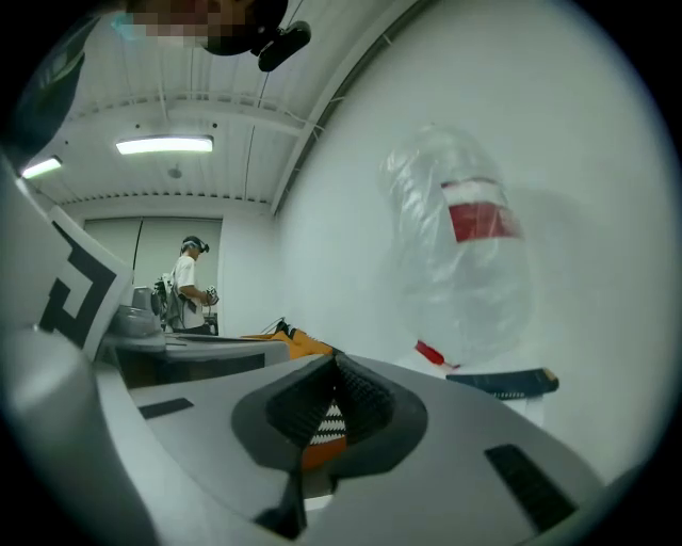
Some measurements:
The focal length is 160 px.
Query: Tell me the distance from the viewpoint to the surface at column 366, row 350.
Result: 77 cm
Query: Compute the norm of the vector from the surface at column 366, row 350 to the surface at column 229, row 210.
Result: 316 cm
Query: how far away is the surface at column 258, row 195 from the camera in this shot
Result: 256 cm
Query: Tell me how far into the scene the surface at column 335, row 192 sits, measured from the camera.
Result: 110 cm
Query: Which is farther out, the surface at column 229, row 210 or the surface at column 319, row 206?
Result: the surface at column 229, row 210
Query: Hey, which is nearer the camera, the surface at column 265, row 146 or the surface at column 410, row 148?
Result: the surface at column 410, row 148
